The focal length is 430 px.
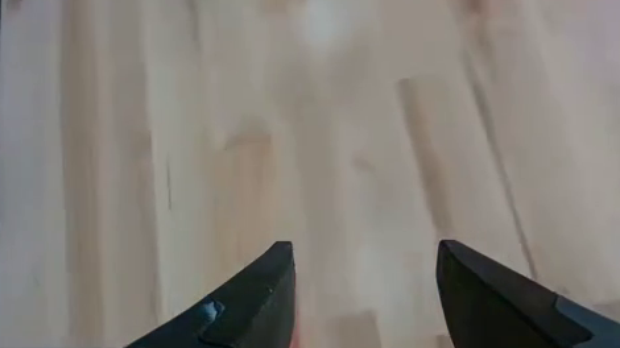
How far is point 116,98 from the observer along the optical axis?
33.5 centimetres

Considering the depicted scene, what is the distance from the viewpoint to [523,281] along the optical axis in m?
0.079

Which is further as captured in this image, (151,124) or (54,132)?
(54,132)

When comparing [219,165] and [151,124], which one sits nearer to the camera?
[219,165]

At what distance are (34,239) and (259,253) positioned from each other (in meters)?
0.177

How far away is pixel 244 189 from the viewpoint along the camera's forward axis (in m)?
0.283

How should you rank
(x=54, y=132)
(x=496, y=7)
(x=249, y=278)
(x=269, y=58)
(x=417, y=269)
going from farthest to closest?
(x=54, y=132), (x=269, y=58), (x=496, y=7), (x=417, y=269), (x=249, y=278)

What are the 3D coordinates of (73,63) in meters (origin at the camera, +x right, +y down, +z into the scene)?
(-0.189, -0.088, 0.358)

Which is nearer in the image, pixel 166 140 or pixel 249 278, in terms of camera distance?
pixel 249 278

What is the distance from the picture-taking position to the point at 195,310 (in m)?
0.069

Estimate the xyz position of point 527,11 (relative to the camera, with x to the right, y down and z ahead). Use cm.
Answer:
(13.4, -10.1, 26.0)

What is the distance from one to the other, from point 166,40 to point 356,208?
20.0 centimetres

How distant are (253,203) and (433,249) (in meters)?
0.116

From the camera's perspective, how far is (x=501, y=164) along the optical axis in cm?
24.0

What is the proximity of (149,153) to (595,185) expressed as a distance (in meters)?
0.284

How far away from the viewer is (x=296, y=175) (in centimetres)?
27.5

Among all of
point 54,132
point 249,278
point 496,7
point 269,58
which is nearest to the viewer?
point 249,278

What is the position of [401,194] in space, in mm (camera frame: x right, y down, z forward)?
(55, 12, 252)

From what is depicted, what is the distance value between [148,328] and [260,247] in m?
0.091

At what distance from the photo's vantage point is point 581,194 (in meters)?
0.223

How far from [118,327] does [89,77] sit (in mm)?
194

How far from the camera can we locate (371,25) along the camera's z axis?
289 mm

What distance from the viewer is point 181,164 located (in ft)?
0.993
